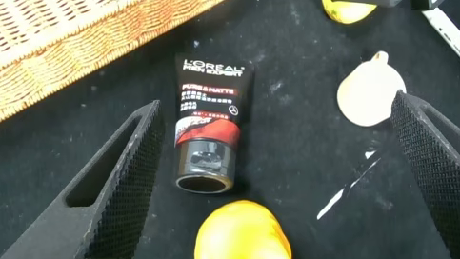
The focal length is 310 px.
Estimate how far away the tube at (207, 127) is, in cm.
24.7
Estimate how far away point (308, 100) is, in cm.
30.9
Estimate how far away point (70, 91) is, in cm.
26.7
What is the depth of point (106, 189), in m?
0.076
